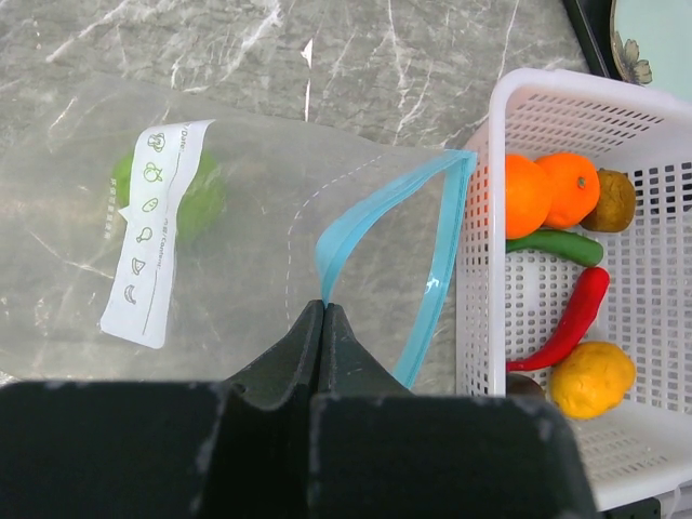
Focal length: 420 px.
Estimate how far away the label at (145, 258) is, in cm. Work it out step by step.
Actual size ≈ 15.9 cm
Edge pixels: (128, 340), (175, 124)
Size in the image = sqrt((175 - 128)^2 + (340 - 124)^2) = 221 px
Distance = focal length * actual size / size in the image = 420 * 15.9 / 221 = 30.2 cm
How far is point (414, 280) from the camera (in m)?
0.403
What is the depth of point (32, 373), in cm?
29.6
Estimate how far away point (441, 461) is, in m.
0.030
